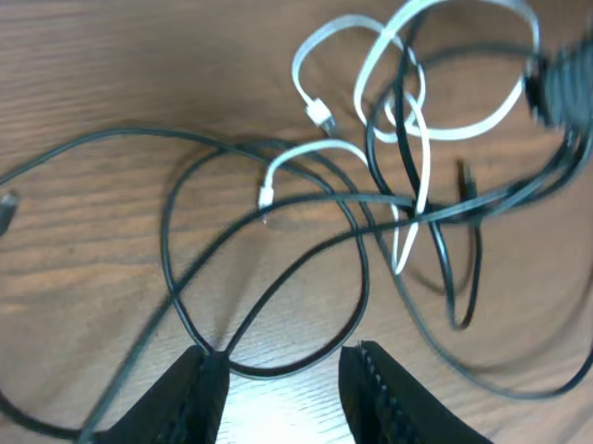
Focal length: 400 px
For this image, determine the depth of pixel (445, 347). (in inches) 11.7
Report the depth value at pixel (130, 403). (in inches) 10.1
In this picture, how far from the camera is pixel (205, 398) (inches)? 3.4
19 in: is pixel (365, 120) farther than that from the camera? (Y/N) N.
What is the depth value of pixel (452, 28) (inches)? 13.1
Estimate depth: pixel (421, 262). (in inches) 11.9
Tell me how far it is between pixel (365, 120) and pixel (205, 398). (in inches) 10.2
Depth to pixel (488, 43), please. (in inches) 13.2
